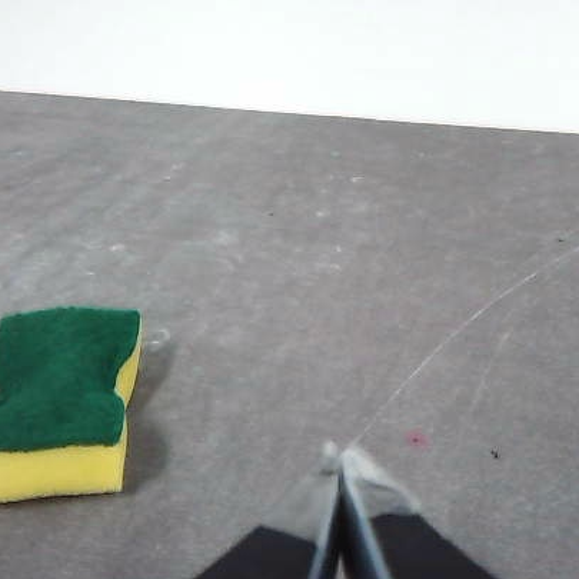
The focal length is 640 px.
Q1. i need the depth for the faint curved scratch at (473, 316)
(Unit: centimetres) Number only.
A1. 39.8

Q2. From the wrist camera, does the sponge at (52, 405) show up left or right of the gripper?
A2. left

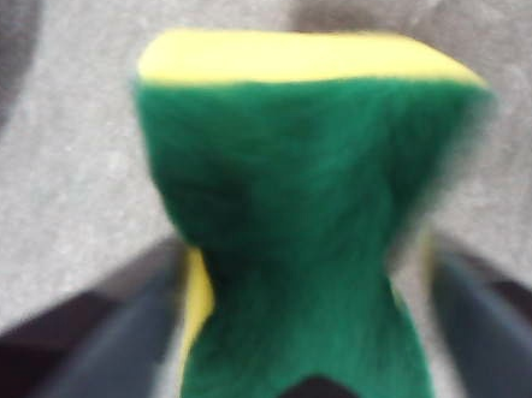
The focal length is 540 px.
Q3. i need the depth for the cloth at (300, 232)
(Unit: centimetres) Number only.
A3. 12.7

